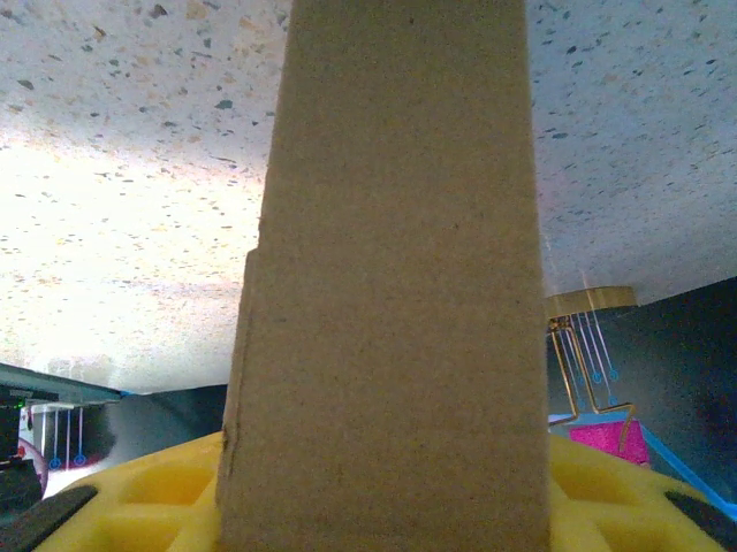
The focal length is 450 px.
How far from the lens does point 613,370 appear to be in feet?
2.20

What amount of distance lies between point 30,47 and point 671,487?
0.14 m

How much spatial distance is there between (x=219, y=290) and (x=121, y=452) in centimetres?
18.0

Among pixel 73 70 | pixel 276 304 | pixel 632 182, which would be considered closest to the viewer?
pixel 276 304

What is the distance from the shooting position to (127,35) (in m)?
0.09

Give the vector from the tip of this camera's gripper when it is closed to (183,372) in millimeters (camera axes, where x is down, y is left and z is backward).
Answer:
(79, 217, -428)

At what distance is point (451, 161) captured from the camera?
6.8 cm

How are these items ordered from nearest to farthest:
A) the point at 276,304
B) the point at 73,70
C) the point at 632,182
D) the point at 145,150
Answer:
the point at 276,304
the point at 73,70
the point at 145,150
the point at 632,182

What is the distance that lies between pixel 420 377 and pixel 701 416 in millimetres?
641

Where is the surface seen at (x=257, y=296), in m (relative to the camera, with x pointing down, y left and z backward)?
(0.003, 0.016, -0.064)

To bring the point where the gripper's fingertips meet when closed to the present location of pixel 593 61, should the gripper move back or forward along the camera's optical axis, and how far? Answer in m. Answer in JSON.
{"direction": "forward", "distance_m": 0.021}

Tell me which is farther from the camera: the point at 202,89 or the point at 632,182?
the point at 632,182

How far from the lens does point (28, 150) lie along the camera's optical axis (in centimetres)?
11.3

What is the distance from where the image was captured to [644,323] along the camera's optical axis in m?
0.61

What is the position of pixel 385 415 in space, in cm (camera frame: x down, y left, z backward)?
(1.9, -0.2, -6.1)

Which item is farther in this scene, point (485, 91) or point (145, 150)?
point (145, 150)

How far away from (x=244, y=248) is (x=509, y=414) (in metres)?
0.16

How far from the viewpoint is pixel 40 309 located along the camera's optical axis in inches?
9.05

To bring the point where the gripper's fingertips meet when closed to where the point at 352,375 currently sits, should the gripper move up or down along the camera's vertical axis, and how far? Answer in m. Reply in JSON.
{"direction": "up", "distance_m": 0.020}

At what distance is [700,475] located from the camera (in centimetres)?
6.9

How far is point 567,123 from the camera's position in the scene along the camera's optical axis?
140 mm

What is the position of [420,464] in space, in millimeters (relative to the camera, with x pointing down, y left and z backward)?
(25, -7, -60)

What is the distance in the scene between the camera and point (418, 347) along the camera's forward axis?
0.205 ft

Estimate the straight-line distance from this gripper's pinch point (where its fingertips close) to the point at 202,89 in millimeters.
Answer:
87

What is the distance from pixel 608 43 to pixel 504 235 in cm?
7.7

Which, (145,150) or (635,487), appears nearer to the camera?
(635,487)
